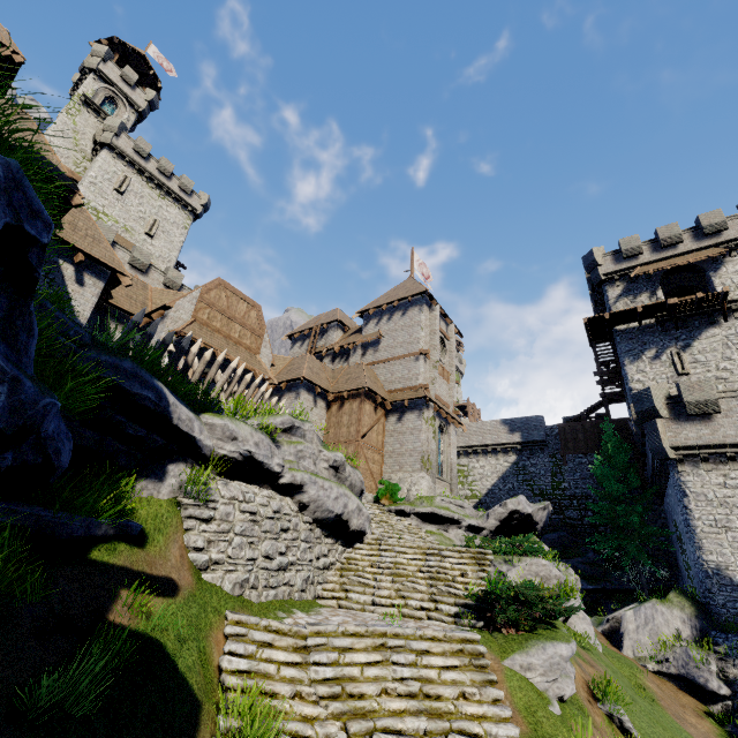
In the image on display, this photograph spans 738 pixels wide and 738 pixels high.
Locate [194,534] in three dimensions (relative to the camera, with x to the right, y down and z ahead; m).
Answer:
(-3.80, 3.60, 8.02)

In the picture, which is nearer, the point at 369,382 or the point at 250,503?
the point at 250,503

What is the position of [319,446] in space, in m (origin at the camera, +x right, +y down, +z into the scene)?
(-1.79, 2.85, 13.51)

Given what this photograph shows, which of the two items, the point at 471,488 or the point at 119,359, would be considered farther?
the point at 471,488

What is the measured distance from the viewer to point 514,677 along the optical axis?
799 cm

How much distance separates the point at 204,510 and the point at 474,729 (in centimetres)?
664

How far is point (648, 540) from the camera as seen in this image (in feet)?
78.5

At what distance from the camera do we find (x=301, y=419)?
1296 centimetres

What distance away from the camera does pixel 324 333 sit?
1375 inches

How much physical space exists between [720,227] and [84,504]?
1535 inches

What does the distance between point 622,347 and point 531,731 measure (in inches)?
1108

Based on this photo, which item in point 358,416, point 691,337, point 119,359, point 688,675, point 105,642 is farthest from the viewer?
point 691,337

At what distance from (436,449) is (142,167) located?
41.3 m

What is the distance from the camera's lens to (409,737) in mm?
6211

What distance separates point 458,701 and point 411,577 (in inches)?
199

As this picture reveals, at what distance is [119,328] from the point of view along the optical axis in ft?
60.8

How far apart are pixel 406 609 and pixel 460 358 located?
6628cm

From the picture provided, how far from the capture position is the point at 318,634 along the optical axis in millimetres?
7840

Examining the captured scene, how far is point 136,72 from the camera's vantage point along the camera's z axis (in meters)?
45.7

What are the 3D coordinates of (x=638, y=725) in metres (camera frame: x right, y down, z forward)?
(7.34, 9.73, 10.06)

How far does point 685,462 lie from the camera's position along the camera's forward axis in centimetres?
1925

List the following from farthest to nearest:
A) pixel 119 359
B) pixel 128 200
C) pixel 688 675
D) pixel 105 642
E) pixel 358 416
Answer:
pixel 128 200, pixel 358 416, pixel 688 675, pixel 119 359, pixel 105 642
